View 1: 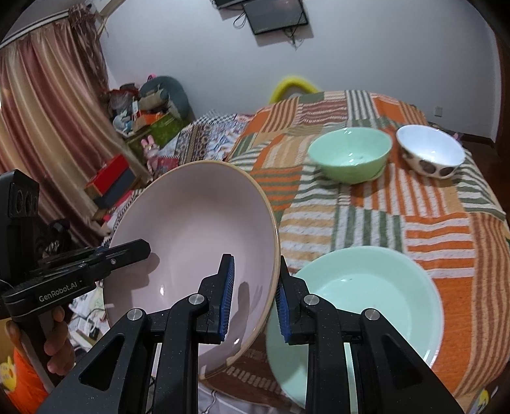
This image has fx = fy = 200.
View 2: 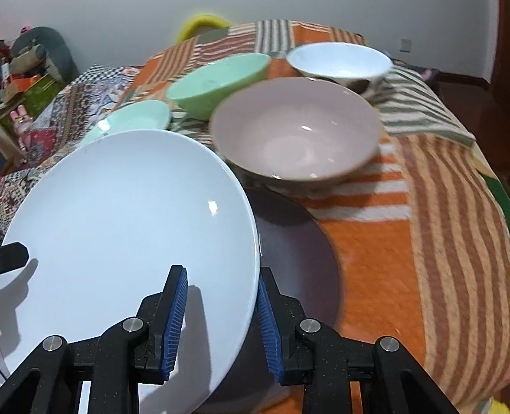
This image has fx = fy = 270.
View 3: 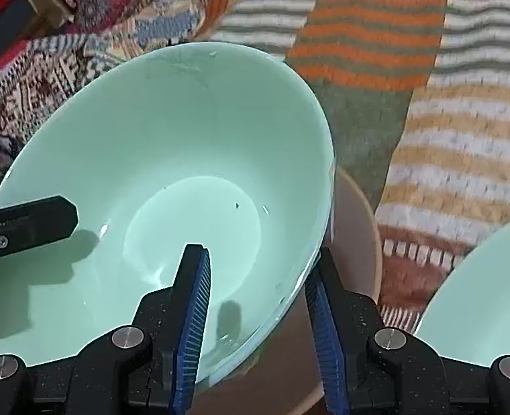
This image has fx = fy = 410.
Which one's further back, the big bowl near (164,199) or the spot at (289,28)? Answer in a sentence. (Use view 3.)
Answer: Given the big bowl near (164,199) and the spot at (289,28), the farther one from the lens is the spot at (289,28).
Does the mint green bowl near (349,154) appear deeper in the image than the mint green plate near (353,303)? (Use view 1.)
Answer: Yep
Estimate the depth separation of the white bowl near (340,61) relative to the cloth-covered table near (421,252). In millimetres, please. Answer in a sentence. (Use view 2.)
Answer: Behind the cloth-covered table near (421,252), at a greater camera distance, sits the white bowl near (340,61), by 158 mm.
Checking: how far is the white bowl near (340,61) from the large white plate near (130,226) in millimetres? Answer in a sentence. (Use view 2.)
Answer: The direct distance between the white bowl near (340,61) and the large white plate near (130,226) works out to 371 mm.
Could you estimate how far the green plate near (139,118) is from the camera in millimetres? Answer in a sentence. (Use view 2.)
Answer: Looking through the camera, the green plate near (139,118) is about 402 mm away.
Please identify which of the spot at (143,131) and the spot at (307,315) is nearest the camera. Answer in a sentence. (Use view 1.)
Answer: When the spot at (143,131) and the spot at (307,315) are compared by distance to the camera, the closer is the spot at (307,315).
